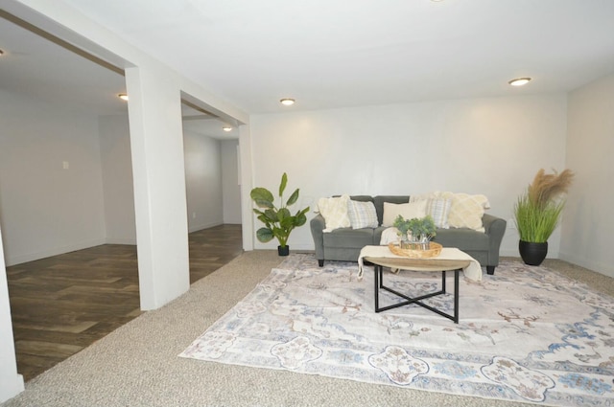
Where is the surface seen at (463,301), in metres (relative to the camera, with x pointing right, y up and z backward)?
(1.41, -0.88, -2.48)

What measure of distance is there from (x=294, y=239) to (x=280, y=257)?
535 millimetres

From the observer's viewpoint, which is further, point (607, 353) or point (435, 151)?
point (435, 151)

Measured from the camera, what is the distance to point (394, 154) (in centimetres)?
429

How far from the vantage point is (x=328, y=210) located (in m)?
3.76

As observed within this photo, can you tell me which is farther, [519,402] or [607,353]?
[607,353]

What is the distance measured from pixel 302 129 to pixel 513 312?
3.57 metres

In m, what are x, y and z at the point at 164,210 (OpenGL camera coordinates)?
(-1.31, -0.06, -2.54)

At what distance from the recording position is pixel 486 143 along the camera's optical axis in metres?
4.00

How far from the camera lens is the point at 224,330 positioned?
2.04 metres

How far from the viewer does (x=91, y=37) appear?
6.19 ft

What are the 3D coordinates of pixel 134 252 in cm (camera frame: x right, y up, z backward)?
(-280, -79, -448)

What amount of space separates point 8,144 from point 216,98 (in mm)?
2942

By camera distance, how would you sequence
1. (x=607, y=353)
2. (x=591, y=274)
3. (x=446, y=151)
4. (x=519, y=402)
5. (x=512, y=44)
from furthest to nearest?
1. (x=446, y=151)
2. (x=591, y=274)
3. (x=512, y=44)
4. (x=607, y=353)
5. (x=519, y=402)

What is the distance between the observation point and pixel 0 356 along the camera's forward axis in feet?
4.48

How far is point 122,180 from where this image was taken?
5027mm

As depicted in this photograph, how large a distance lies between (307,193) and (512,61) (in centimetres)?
302

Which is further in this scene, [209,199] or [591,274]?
[209,199]

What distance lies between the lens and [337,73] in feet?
9.62

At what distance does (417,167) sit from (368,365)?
3.30 meters

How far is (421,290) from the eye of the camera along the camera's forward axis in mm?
2723

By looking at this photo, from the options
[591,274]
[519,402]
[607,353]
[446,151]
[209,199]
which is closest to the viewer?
[519,402]

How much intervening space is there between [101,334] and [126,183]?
3.71m
